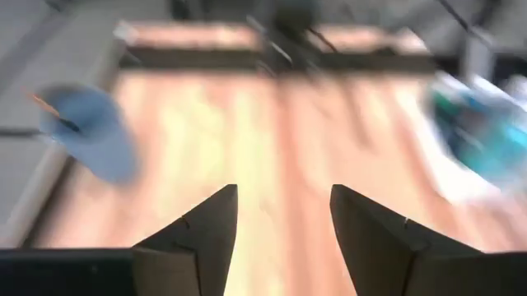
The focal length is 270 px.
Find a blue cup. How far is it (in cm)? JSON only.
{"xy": [100, 145], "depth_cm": 31.1}
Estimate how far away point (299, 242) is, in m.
0.360
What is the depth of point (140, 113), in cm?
49.1
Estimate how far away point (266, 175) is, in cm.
42.1
